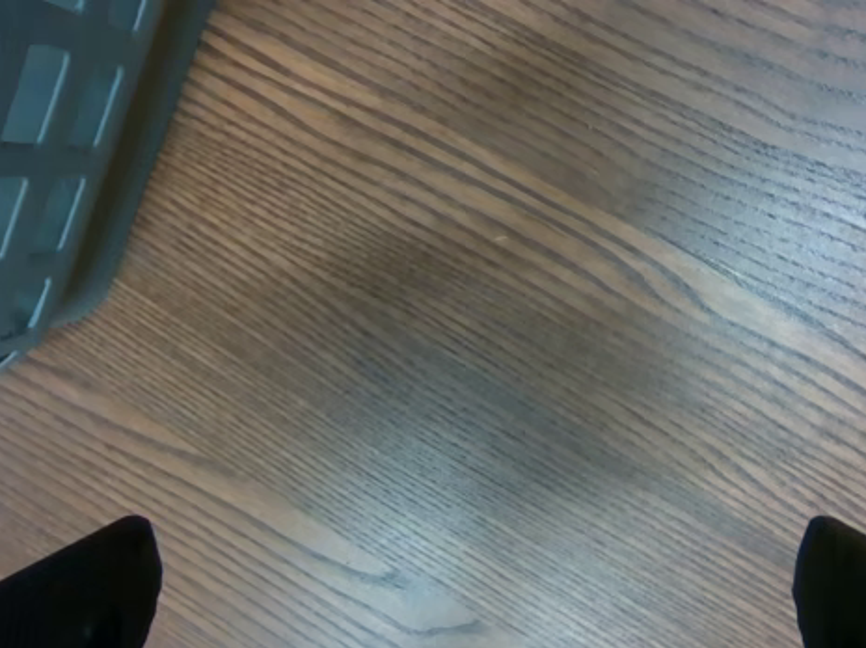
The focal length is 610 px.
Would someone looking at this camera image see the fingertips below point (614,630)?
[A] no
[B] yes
A
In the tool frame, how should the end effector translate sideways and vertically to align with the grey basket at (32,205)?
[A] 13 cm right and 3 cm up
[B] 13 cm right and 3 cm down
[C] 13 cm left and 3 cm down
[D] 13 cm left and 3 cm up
D
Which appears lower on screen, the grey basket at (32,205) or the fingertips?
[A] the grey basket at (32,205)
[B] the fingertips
B
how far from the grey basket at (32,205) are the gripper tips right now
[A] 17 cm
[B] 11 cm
A
